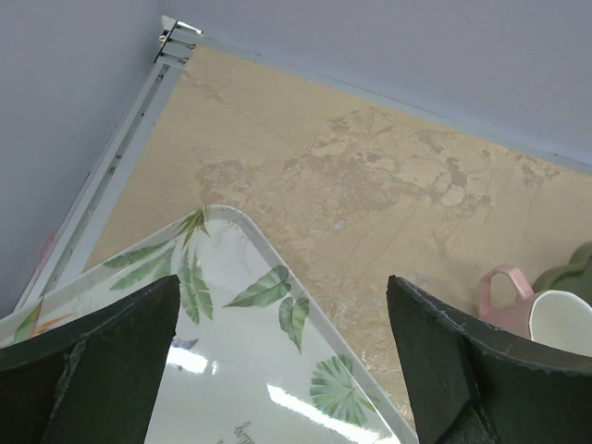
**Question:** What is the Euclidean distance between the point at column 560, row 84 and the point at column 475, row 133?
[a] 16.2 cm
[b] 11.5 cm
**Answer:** b

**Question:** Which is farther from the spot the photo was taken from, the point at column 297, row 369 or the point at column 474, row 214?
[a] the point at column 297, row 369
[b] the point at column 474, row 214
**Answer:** b

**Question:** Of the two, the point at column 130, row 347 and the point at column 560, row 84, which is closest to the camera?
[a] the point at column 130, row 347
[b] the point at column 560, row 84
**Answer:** a

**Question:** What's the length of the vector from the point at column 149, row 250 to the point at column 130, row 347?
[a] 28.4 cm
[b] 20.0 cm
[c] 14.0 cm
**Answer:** a

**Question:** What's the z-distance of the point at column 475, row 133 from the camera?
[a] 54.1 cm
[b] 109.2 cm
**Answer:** a

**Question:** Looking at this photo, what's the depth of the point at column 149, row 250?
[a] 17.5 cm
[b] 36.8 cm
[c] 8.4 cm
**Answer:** b

